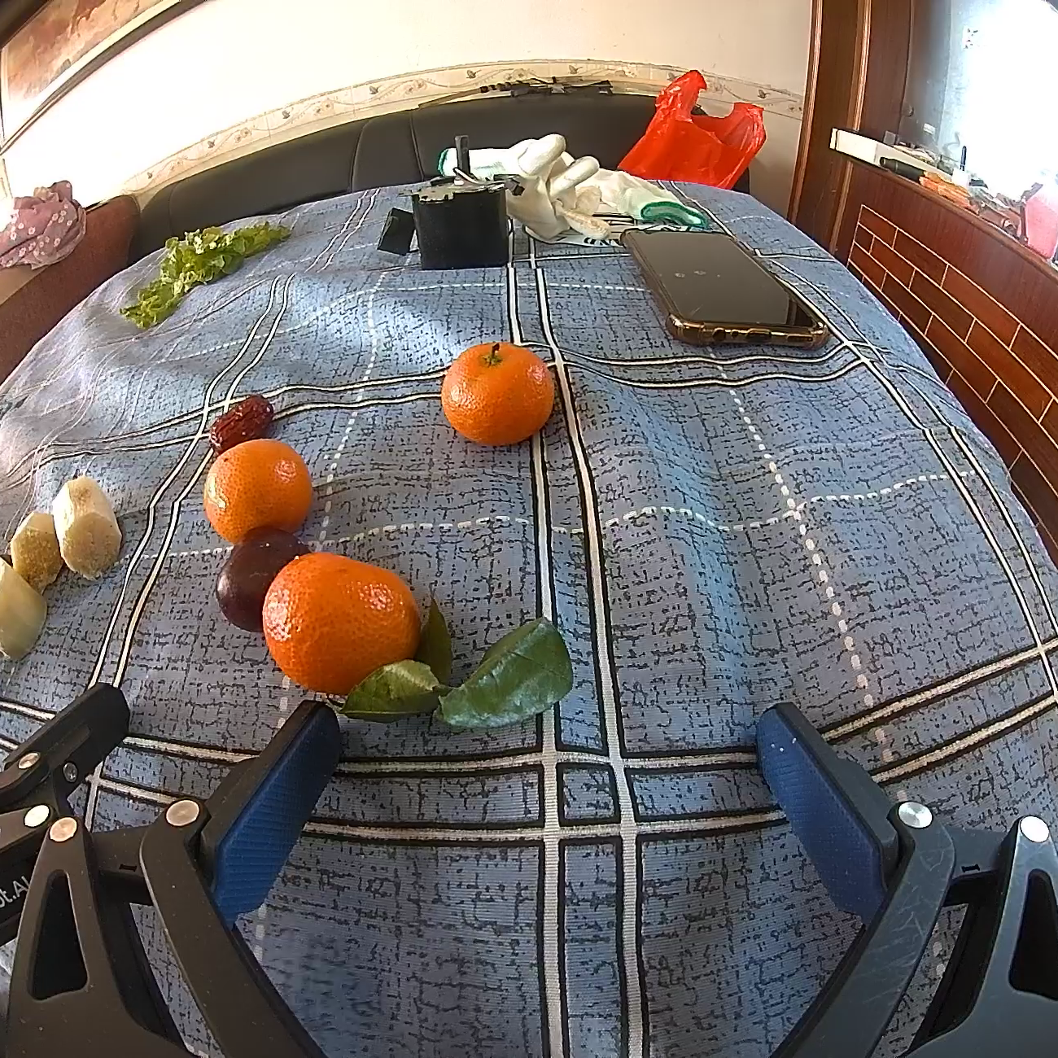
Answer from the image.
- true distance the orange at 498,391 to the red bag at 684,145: 1007 mm
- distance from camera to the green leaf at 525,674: 98 mm
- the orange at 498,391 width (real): 37 mm
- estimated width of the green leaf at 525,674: 16 mm
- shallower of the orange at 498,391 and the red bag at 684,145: The orange
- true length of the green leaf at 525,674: 28 mm
